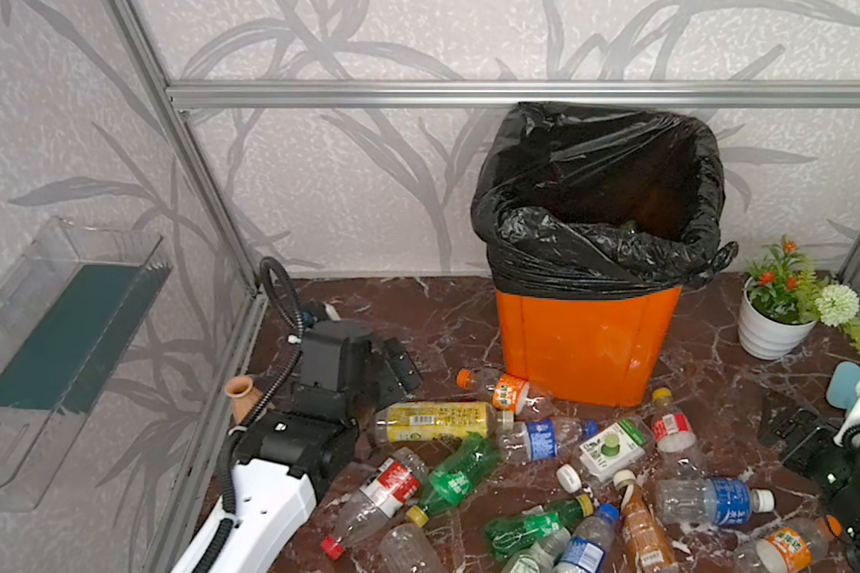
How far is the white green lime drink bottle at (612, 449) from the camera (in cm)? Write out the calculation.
Opposite edges: (581, 469), (642, 429)
Real size ≈ 11.5 cm
Size in pixels = √((642 − 581)² + (469 − 429)²) = 73 px
Focal length ≈ 630 px
Distance from the camera = focal length × real size ÷ size in pixels = 630 × 11.5 ÷ 73 = 99.2 cm
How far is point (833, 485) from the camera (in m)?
0.65
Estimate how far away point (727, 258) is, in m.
0.77
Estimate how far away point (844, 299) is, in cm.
95.6
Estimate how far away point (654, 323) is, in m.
0.86
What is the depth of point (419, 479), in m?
0.91
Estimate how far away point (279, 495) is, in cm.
50.4
